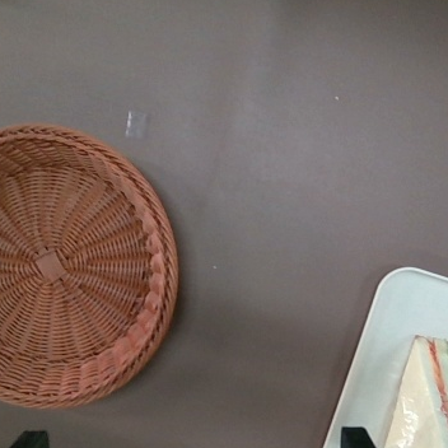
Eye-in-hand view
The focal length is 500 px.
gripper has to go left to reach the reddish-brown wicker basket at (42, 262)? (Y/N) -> Y
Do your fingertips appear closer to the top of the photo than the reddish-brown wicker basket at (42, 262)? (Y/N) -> N.
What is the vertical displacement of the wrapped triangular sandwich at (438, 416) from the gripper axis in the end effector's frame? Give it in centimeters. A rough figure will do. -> About 15 cm down.
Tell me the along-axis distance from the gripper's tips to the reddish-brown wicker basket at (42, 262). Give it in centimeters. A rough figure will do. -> Looks like 39 cm.
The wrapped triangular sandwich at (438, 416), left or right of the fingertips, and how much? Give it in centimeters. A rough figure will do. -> 21 cm to the right, approximately.
